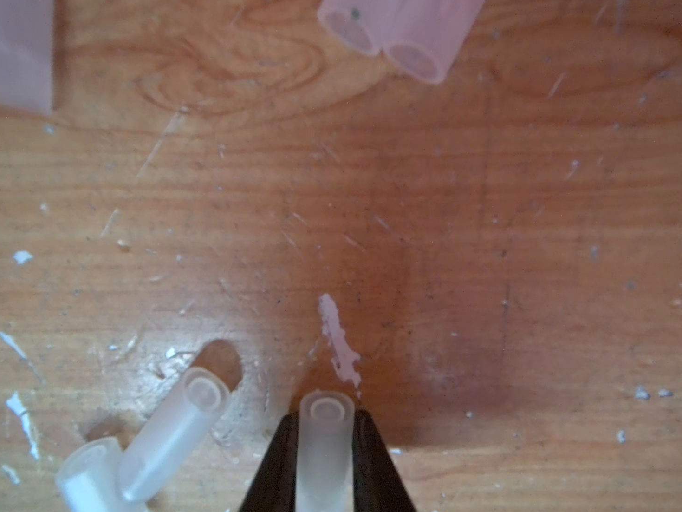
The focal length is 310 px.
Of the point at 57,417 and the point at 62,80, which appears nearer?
the point at 62,80

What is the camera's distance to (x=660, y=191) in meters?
0.084

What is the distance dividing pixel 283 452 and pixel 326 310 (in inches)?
1.35

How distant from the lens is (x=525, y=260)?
0.088 metres

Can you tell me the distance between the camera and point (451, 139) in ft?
0.261

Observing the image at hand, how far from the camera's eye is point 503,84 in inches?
3.03

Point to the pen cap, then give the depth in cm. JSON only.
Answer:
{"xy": [323, 459], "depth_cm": 9.0}

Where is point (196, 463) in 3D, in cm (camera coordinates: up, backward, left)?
(-6.3, -9.9, 4.7)

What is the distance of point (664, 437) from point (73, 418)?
0.184 m

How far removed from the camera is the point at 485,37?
0.074 metres

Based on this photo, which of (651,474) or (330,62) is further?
(651,474)

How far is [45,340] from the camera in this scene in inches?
3.49

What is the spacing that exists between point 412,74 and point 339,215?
0.119 ft

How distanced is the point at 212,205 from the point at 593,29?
3.94 inches

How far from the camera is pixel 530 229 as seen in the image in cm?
8.6

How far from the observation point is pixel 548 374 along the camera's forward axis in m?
0.096

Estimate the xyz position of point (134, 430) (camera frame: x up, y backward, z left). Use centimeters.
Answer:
(-5.2, -9.6, 6.5)
